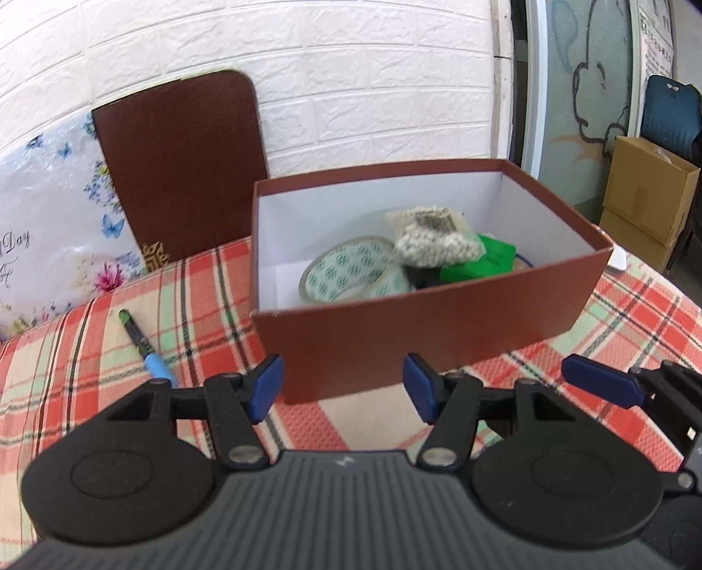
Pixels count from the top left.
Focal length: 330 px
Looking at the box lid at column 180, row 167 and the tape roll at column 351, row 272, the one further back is the box lid.
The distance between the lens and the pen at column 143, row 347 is 27.5 cm.
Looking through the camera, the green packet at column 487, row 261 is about 26.2 cm away.
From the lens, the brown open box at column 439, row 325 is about 19.8 cm away.
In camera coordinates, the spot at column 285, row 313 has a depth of 16.6 cm.
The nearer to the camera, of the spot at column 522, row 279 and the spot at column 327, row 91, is the spot at column 522, row 279.
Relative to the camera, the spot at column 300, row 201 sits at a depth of 31.6 cm.
